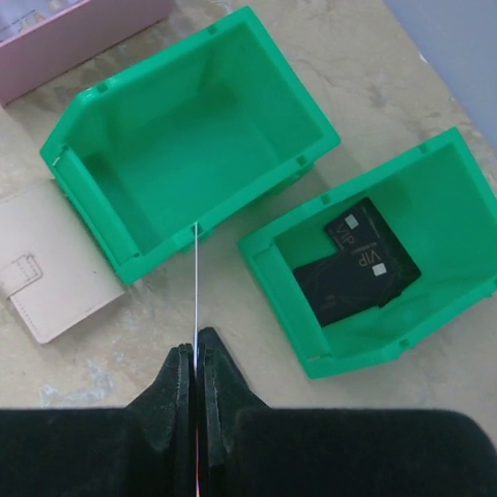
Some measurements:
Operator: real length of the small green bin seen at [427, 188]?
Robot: 185 millimetres
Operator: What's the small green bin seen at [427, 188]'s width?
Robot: 119 millimetres
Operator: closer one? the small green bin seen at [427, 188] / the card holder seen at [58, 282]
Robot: the card holder
